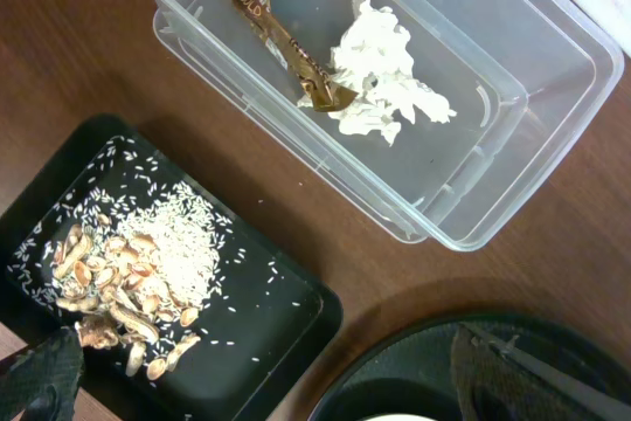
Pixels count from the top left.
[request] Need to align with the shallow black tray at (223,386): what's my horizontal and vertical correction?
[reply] left: 4.2 centimeters; down: 22.1 centimeters
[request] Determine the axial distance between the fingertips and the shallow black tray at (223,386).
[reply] approximately 16.8 centimeters
